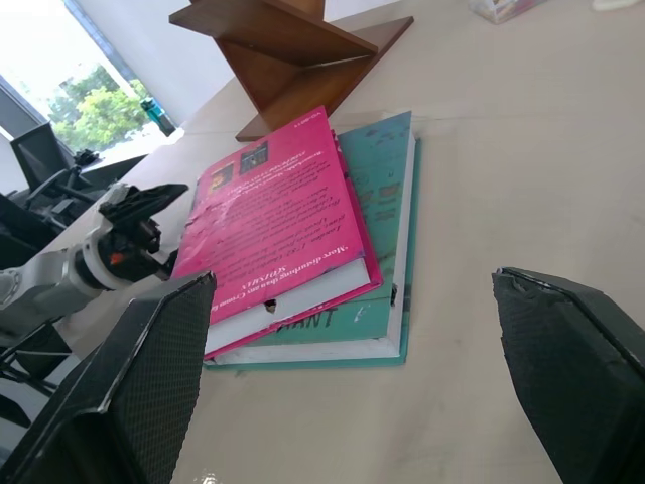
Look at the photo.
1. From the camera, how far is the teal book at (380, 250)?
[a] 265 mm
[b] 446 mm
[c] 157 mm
a
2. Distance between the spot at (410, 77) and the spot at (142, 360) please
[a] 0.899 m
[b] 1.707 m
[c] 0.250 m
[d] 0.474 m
d
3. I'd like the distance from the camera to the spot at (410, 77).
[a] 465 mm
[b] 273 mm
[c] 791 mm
a
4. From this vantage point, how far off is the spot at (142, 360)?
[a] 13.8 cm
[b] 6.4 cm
b
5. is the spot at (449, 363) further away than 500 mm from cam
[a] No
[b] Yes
a
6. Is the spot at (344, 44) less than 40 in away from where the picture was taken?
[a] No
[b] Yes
b
